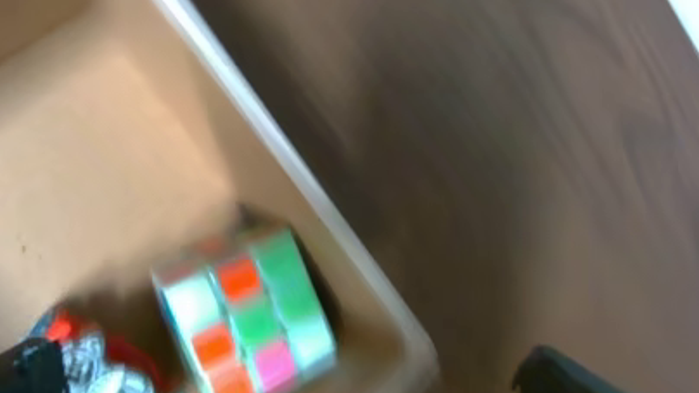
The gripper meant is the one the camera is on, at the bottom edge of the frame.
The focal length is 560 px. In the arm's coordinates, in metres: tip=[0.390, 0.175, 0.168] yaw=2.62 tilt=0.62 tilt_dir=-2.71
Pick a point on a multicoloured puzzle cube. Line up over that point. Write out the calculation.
Multicoloured puzzle cube: at (239, 296)
Going straight down, the gripper lands at: (158, 292)
Gap right in the picture ≈ 0.029 m
Gap up in the picture ≈ -0.002 m
Picture right, in the arm's axes = (cos(yaw), sin(yaw)) = (cos(2.62), sin(2.62)) = (-0.867, 0.498)
Picture up, in the arm's axes = (-sin(yaw), cos(yaw)) = (-0.498, -0.867)
Move = gap right * picture right + gap up * picture up = 0.029 * (-0.867, 0.498) + (-0.002) * (-0.498, -0.867) = (-0.024, 0.016) m
Goal = tip + move = (0.390, 0.175) + (-0.024, 0.016) = (0.366, 0.191) m
Length of the move = sqrt((-0.024)^2 + 0.016^2) = 0.029 m
Lined up before moving (within 0.02 m)? 0.029 >= 0.02, so no
